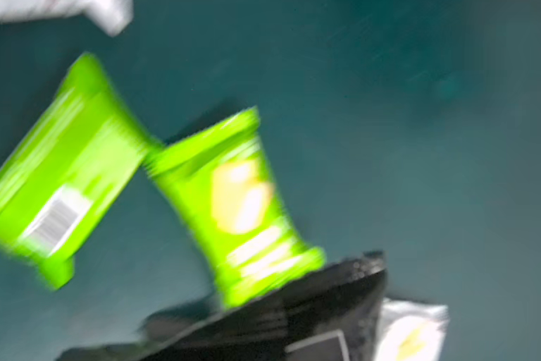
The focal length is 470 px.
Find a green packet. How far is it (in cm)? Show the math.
Pixel: (55, 188)
Endpoints: (5, 250), (125, 106)
Apparent span = sqrt((125 - 5)^2 + (250 - 106)^2) = 187 px
True span ≈ 7.5 cm
Distance from the camera = focal length * true span / apparent span = 470 * 7.5 / 187 = 18.9 cm
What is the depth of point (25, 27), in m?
0.204
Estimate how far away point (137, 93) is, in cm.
22.4
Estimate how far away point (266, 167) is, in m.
0.252
